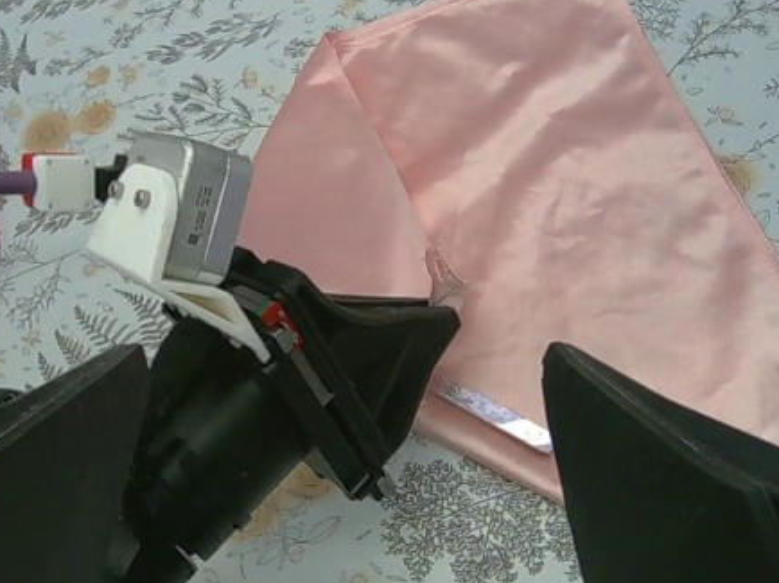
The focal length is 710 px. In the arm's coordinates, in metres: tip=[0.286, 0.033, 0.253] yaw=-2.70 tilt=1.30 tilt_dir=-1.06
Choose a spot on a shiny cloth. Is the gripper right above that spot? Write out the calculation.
Shiny cloth: pixel (498, 130)
Going straight down, the gripper lands at: (459, 495)
Error right in the image ≈ 0.036 m
Error up in the image ≈ 0.215 m
Image right, in the arm's axes = (cos(yaw), sin(yaw)) = (cos(-2.70), sin(-2.70)) = (-0.904, -0.427)
Image up, in the arm's axes = (-sin(yaw), cos(yaw)) = (0.427, -0.904)
Move = error right × image right + error up × image up = 0.036 × (-0.904, -0.427) + 0.215 × (0.427, -0.904) = (0.059, -0.210) m
Goal = tip + move = (0.286, 0.033) + (0.059, -0.210) = (0.345, -0.177) m
Length of the move = √(0.059² + (-0.210)²) = 0.218 m
Lined up (within 0.02 m)? 0.218 ≥ 0.02, so no
